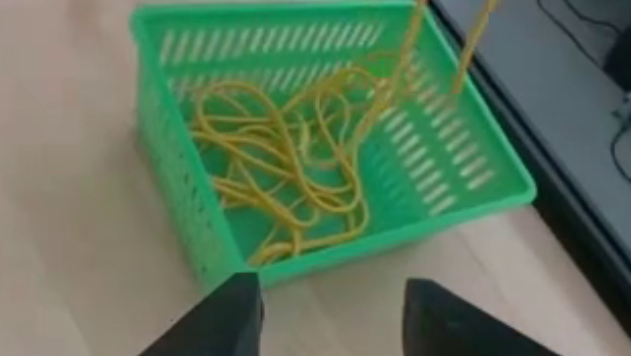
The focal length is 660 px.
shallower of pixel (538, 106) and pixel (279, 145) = pixel (279, 145)
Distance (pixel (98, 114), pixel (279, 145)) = 8 cm
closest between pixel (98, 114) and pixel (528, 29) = pixel (98, 114)
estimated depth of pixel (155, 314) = 24 cm
